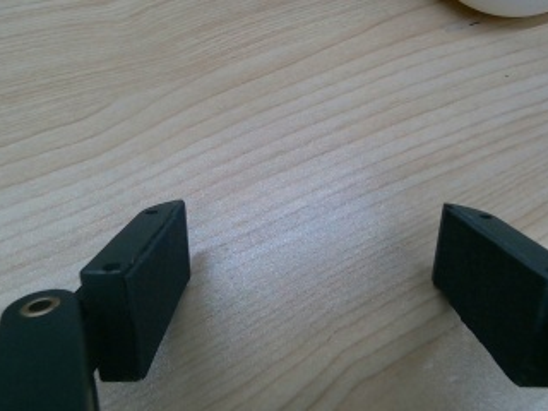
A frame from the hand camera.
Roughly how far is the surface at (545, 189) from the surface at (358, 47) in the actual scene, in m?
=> 0.091 m
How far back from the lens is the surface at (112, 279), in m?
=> 0.063 m
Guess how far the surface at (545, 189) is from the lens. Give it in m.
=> 0.128 m
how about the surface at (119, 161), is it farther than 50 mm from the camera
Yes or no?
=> yes
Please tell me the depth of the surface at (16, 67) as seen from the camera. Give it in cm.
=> 15.2 cm
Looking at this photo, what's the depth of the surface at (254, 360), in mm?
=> 103 mm
